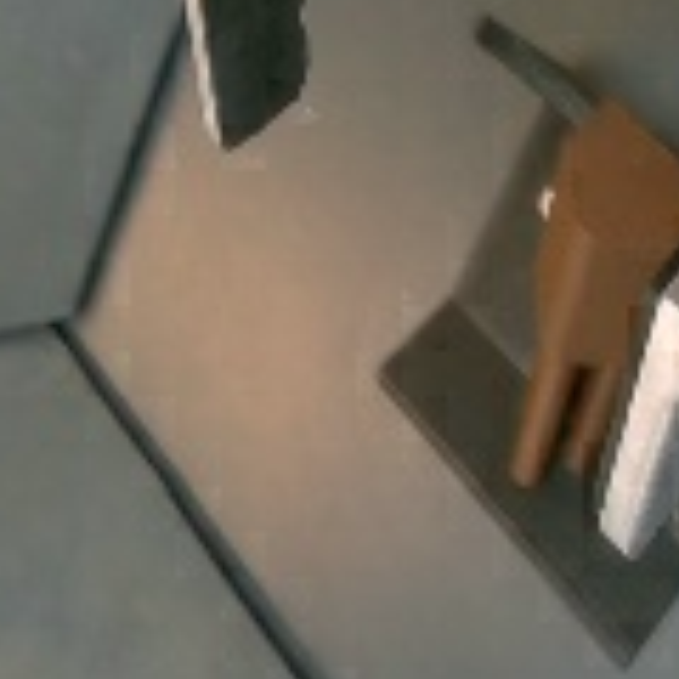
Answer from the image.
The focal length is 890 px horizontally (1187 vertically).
Measured in 3D, the distance from pixel column 263, row 410 to pixel column 70, row 523 is 4.2 inches.
Measured point to point, pixel column 31, row 200 and pixel column 217, row 234 are 3.9 inches apart.
Pixel column 195, row 489 and pixel column 557, row 82 are 9.6 inches apart.
Of pixel column 557, row 82 and pixel column 195, row 489, the one farther from the camera is pixel column 195, row 489.
The camera is separated from pixel column 217, row 234 by 16.5 inches.
